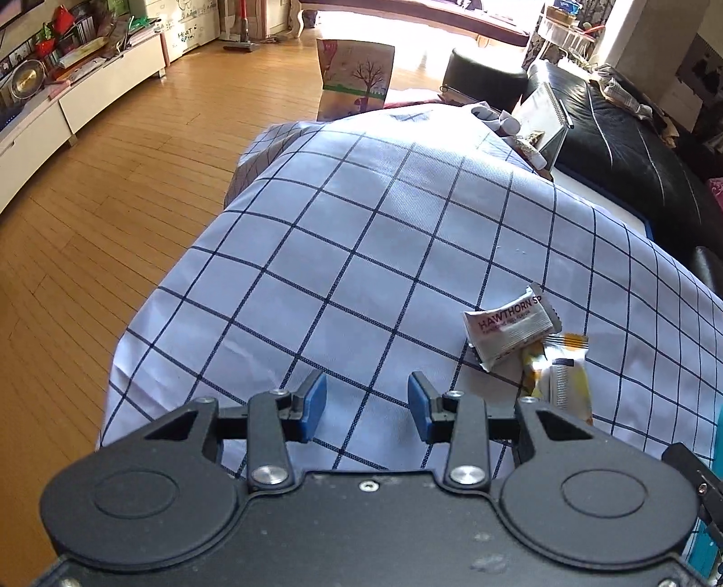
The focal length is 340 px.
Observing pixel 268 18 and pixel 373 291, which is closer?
pixel 373 291

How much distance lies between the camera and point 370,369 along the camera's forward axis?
0.176 m

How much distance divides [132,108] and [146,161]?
62.2 centimetres

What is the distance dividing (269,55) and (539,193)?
205.9 centimetres

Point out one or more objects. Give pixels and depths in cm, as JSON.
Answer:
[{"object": "wooden floor", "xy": [113, 217], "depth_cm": 90.7}, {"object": "yellow packet", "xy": [561, 373], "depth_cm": 17.1}, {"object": "upright notebook", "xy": [542, 118], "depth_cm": 60.2}, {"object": "checked cloth", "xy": [362, 235], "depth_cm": 21.1}, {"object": "white Hawthorn packet", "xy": [509, 328], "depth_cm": 18.2}]

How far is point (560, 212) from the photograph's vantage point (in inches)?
9.33

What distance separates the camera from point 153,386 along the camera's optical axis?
0.502ft

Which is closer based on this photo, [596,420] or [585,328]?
[596,420]

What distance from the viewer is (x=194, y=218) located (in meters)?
0.936

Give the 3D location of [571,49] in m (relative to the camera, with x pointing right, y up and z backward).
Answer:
(1.189, 1.462, -1.340)

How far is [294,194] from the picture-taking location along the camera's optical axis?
0.221 m

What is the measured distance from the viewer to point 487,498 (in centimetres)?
5.3

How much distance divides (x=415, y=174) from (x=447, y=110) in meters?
0.273

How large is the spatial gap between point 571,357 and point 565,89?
150.4 centimetres

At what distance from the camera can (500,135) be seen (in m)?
0.606

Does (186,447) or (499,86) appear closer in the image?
(186,447)

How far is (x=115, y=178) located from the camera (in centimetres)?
99.8

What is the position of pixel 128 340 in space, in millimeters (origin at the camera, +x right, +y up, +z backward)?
(-154, -29, -172)
